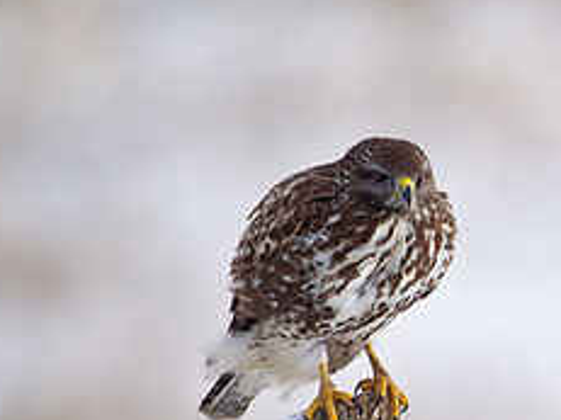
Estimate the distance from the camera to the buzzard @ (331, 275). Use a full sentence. The camera is separated from the buzzard @ (331, 275) by 6.7 ft.
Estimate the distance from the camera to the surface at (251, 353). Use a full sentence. The camera is separated from the surface at (251, 353) by 7.3 ft.
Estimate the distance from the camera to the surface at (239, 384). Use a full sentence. The camera is separated from the surface at (239, 384) by 7.5 ft.
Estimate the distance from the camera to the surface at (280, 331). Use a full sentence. The camera is separated from the surface at (280, 331) by 7.0 ft.
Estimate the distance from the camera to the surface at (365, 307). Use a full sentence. The camera is separated from the surface at (365, 307) by 6.7 ft.
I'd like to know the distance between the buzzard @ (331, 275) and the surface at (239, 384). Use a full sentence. Measured point to point, the buzzard @ (331, 275) and the surface at (239, 384) are 1.1 ft apart.
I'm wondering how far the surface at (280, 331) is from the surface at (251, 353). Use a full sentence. The surface at (280, 331) lies at a distance from the surface at (251, 353) of about 0.3 ft.
